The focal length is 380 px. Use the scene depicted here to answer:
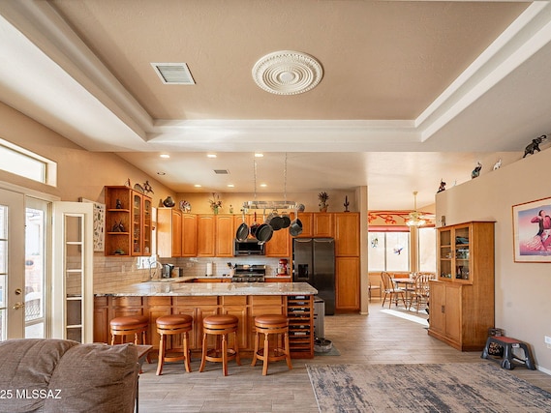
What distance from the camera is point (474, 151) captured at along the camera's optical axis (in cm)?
462

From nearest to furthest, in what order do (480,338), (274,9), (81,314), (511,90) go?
(274,9), (511,90), (81,314), (480,338)

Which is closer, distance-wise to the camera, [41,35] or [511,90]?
[41,35]

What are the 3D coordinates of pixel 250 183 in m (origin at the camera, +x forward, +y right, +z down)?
(7.87, -0.52, -0.49)

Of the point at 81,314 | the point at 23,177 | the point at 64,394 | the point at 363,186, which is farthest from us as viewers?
the point at 363,186

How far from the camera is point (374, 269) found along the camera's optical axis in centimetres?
1125

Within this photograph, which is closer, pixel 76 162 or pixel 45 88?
pixel 45 88

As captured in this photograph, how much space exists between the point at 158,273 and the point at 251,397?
180 inches

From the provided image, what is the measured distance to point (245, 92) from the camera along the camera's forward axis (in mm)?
3512

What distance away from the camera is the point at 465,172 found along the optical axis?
665cm

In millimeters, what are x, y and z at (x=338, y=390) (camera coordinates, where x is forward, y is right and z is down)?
(3682, 621, 1810)

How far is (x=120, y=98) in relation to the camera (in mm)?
3480

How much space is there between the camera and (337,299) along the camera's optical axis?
8.24 meters

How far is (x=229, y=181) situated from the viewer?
25.1 feet

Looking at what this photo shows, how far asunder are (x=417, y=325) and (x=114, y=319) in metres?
5.19

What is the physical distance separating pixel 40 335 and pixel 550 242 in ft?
18.0

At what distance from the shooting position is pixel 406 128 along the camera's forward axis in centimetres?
425

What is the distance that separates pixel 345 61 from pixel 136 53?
5.17 ft

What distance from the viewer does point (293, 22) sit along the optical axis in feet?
7.86

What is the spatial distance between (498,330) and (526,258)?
110 centimetres

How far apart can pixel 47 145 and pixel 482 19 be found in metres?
4.04

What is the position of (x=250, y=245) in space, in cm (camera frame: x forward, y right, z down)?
(847, -56, 87)

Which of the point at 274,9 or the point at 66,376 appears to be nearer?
the point at 66,376
